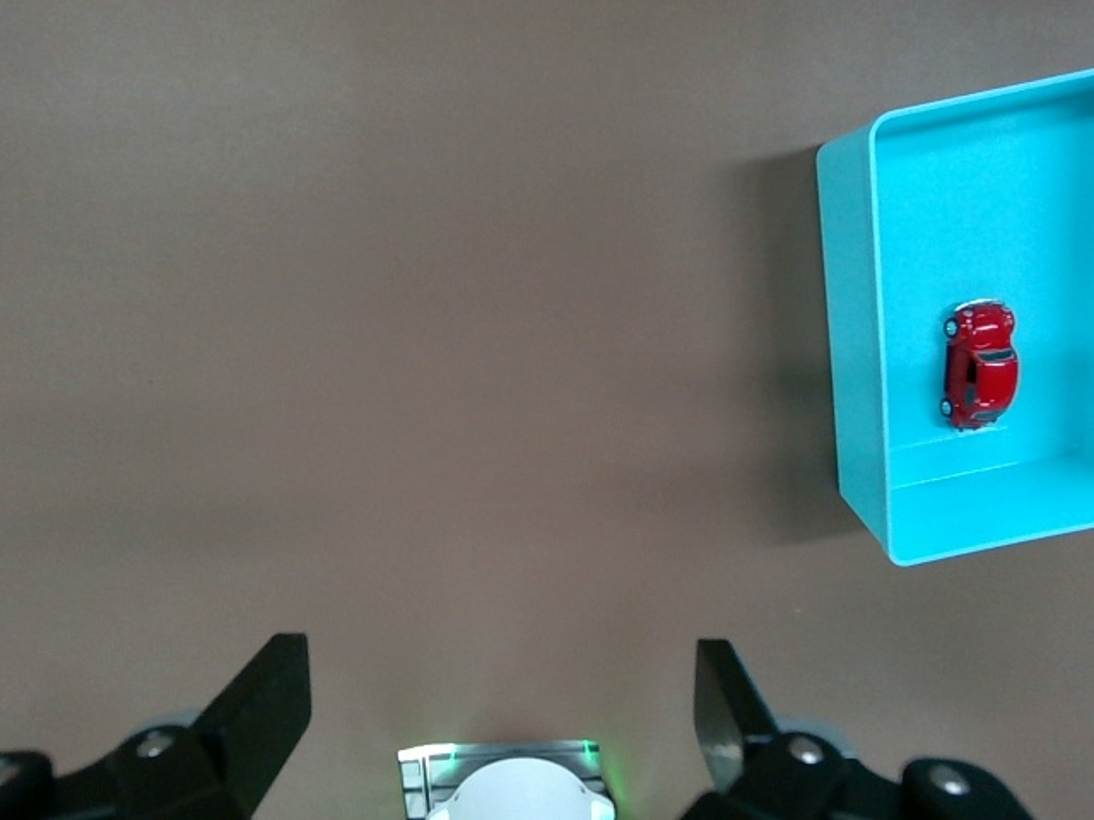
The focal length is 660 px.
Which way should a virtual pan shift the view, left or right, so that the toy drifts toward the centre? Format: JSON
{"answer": "right"}
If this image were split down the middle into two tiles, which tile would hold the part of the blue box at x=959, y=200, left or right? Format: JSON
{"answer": "right"}
